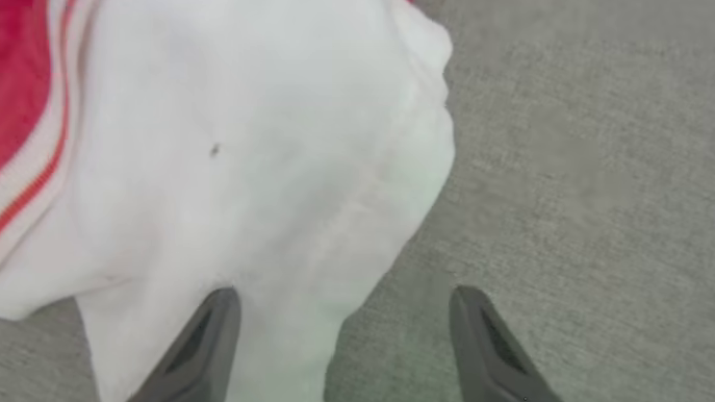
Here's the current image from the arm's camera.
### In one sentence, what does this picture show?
A white piece of fabric with red parts lies on a grey textured surface, with two dark gripper fingers at the bottom of the view.

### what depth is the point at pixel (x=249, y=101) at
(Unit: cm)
Approx. 9.6 cm.

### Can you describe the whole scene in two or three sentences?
A crumpled white fabric item with red areas and a red stripe at the left covers much of the left and centre of the view, and it has a small dark spot on it. It rests on a grey, finely textured surface that is bare on the right. Two dark gripper fingers reach in from the bottom edge, spread apart.

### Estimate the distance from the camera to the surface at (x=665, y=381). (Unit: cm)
Approx. 14.6 cm.

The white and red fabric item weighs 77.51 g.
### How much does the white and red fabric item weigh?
It weighs 77.51 g.

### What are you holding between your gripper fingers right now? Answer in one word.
Nothing

